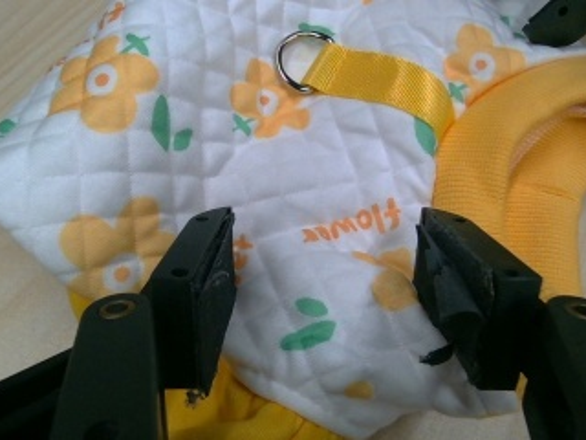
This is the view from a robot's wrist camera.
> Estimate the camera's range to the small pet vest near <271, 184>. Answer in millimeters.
Around 106 mm.
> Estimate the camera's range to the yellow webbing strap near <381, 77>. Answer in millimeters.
Around 111 mm.
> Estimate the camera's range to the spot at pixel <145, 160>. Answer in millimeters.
Around 96 mm.
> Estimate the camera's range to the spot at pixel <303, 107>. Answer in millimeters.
Around 119 mm.
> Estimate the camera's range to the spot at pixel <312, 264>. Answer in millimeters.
Around 95 mm.
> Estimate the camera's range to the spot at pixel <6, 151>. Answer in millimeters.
Around 91 mm.
